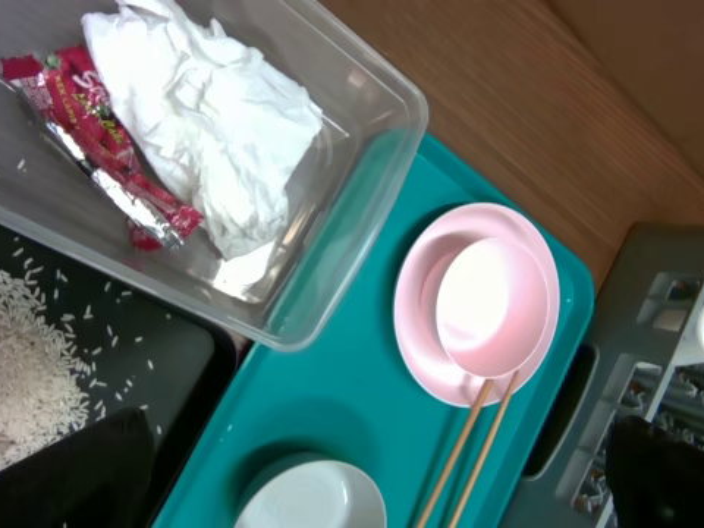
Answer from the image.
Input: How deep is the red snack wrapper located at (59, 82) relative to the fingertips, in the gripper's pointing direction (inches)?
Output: Around 8.6 inches
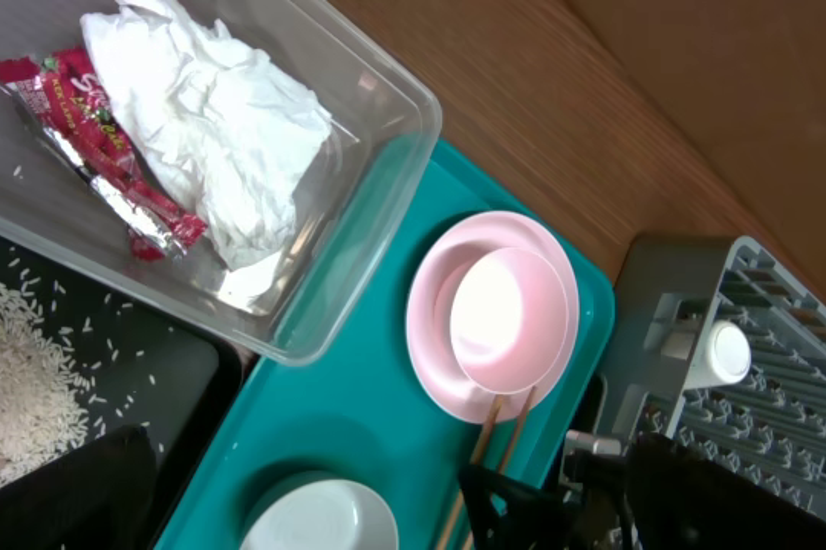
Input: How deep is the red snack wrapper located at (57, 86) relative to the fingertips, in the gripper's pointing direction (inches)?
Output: Around 8.6 inches
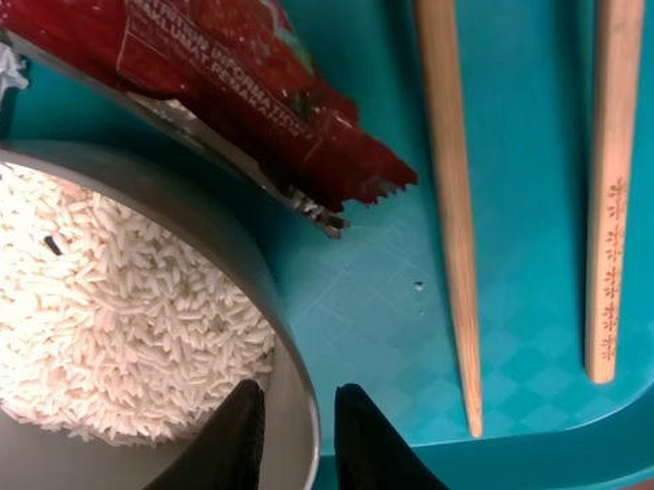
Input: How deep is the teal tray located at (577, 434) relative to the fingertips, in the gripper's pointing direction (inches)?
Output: Around 1.4 inches
